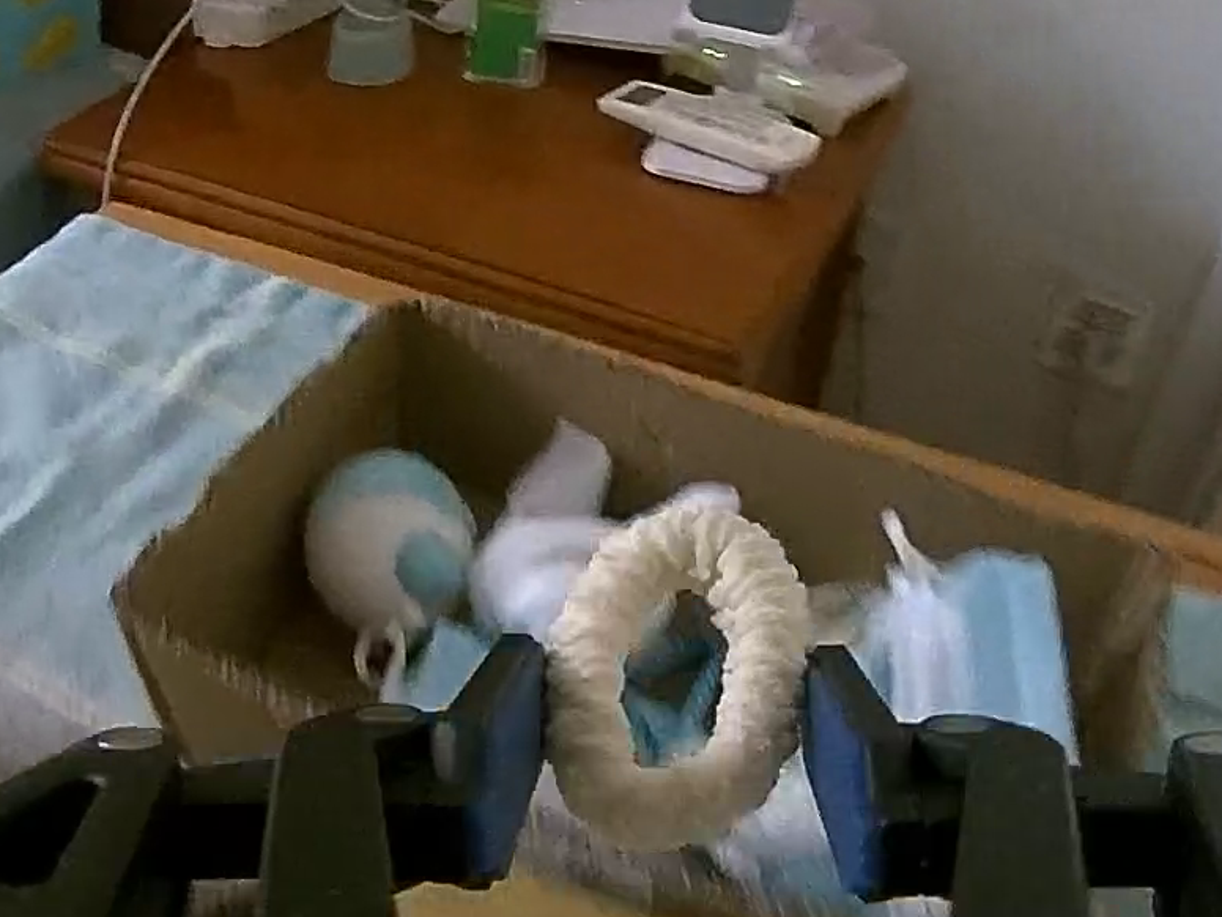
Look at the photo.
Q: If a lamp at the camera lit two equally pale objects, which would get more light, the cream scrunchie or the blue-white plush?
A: The cream scrunchie.
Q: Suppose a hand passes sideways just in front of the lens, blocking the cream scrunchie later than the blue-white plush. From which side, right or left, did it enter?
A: Left.
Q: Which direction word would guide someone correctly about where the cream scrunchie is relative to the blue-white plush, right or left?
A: Right.
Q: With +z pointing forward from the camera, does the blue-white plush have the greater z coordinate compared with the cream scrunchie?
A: Yes.
